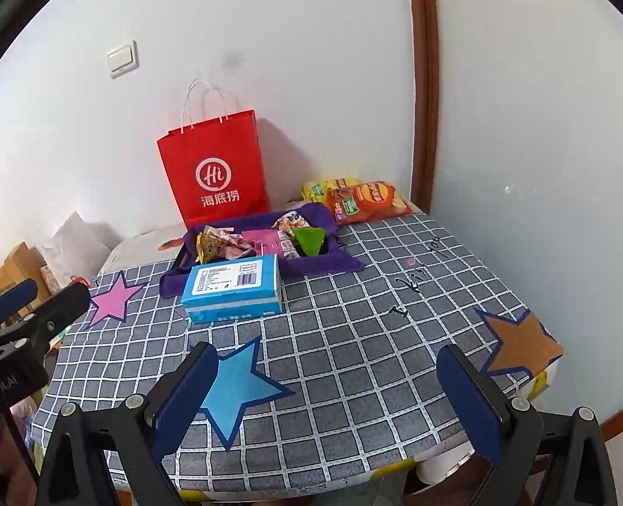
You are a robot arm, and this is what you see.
Of the two, the spot at pixel (x=246, y=396) and the spot at pixel (x=479, y=310), the farther is the spot at pixel (x=479, y=310).
Between the spot at pixel (x=179, y=264) and the spot at pixel (x=403, y=362), the more distant from the lens is the spot at pixel (x=179, y=264).
Taking depth into account, the spot at pixel (x=179, y=264) and the spot at pixel (x=479, y=310) are 22.5 inches apart.
The z-distance from the camera to the spot at pixel (x=443, y=318) is 14.2 inches.
From where the picture was taken, the spot at pixel (x=364, y=359) is about 12.9 inches away.
The spot at pixel (x=266, y=417) appears at a camera distance of 10.7 inches.
The distance from the spot at pixel (x=443, y=318) to the spot at pixel (x=246, y=396) is 11.7 inches.
